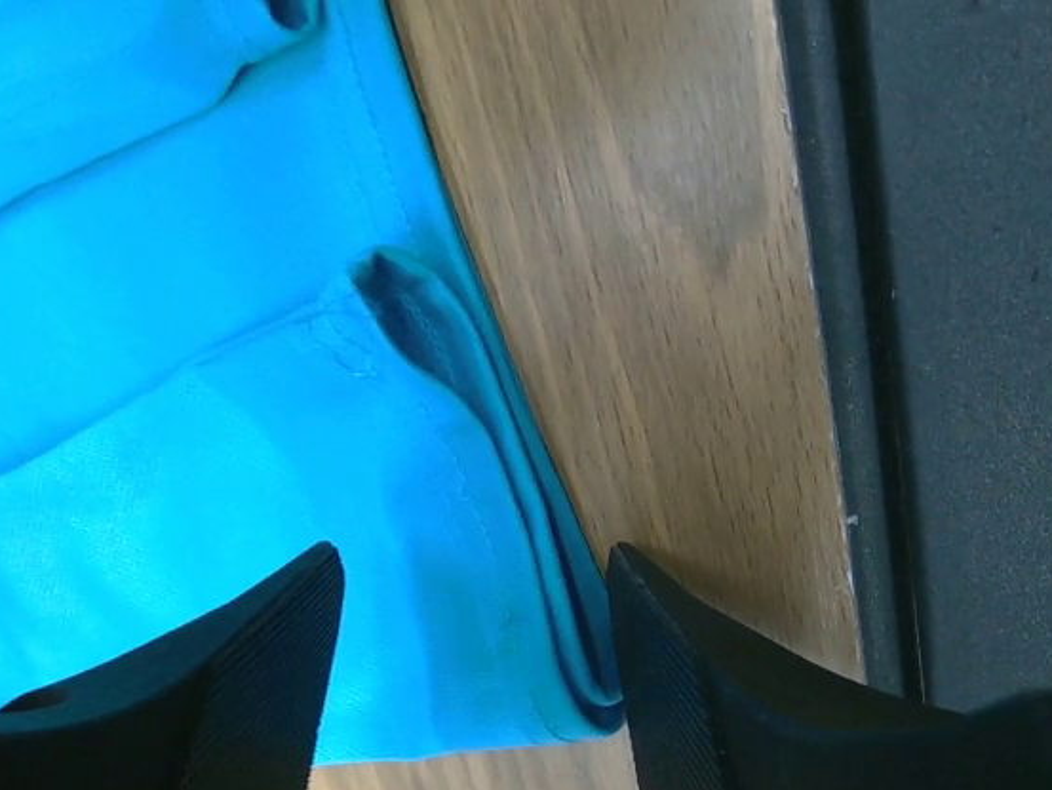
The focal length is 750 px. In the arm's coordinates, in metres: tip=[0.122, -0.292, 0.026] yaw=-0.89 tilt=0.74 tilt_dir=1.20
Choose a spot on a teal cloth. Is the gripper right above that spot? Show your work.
Teal cloth: at (132, 427)
Where the gripper would land: (496, 541)
Offset right in the image ≈ -0.103 m
Offset up in the image ≈ 0.018 m
Image right, in the arm's axes = (cos(yaw), sin(yaw)) = (cos(-0.89), sin(-0.89)) = (0.629, -0.777)
Image up, in the arm's axes = (-sin(yaw), cos(yaw)) = (0.777, 0.629)
Move = offset right * image right + offset up * image up = -0.103 * (0.629, -0.777) + 0.018 * (0.777, 0.629) = (-0.051, 0.091) m
Target = tip + move = (0.122, -0.292) + (-0.051, 0.091) = (0.071, -0.201) m
Distance to move = sqrt((-0.051)^2 + 0.091^2) = 0.104 m
Lined up (within 0.02 m)? 0.104 >= 0.02, so no
